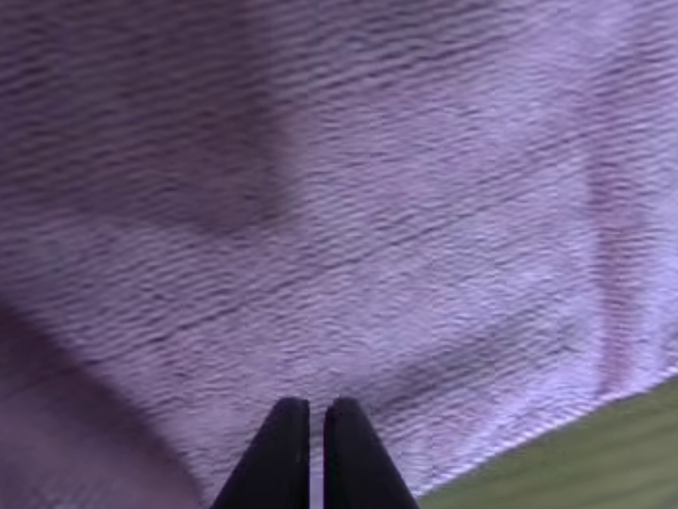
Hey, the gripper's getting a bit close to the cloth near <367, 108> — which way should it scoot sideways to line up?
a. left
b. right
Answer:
b
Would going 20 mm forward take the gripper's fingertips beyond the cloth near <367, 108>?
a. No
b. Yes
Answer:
a
